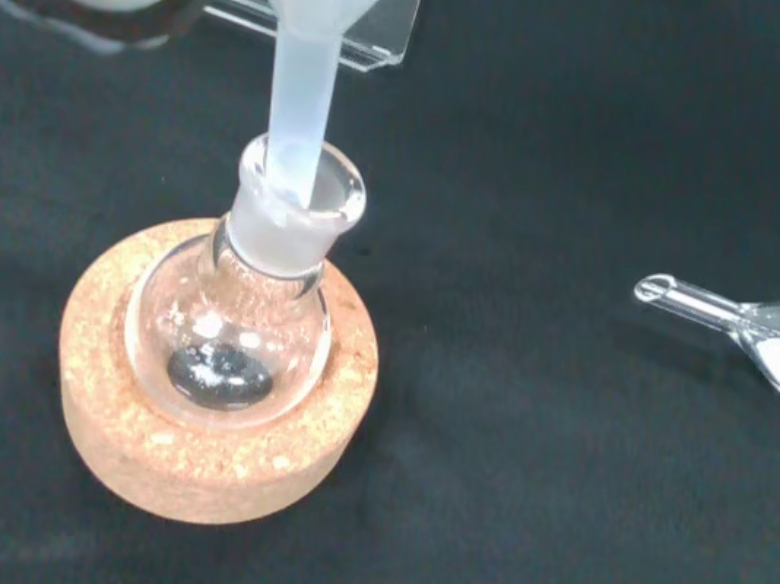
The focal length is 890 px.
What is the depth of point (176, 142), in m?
0.295
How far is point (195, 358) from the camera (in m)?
0.214
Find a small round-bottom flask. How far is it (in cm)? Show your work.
Position in the image: (227, 319)
Edge pixels: (159, 260), (323, 301)
Size in the image = sqrt((323 - 159)^2 + (301 - 260)^2) = 169 px
True size: about 4.1 cm
Depth = focal length * true size / size in the image = 890 * 4.1 / 169 = 21.6 cm
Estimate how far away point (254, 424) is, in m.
0.217
